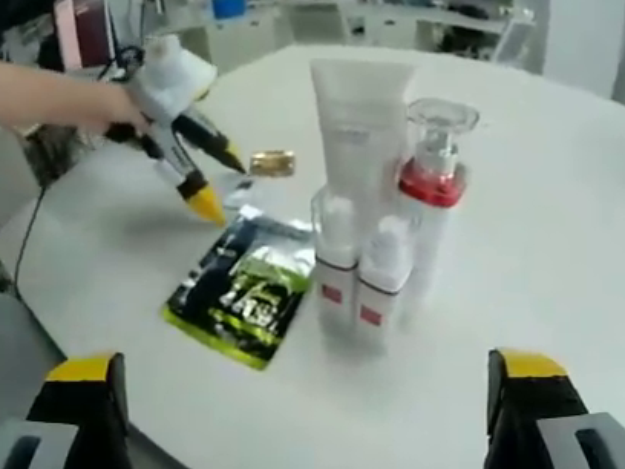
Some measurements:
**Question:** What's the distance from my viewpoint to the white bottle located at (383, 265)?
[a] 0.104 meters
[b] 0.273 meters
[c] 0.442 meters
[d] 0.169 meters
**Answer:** [d] 0.169 meters

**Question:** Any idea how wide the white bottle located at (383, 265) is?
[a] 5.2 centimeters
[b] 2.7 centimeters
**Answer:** [b] 2.7 centimeters

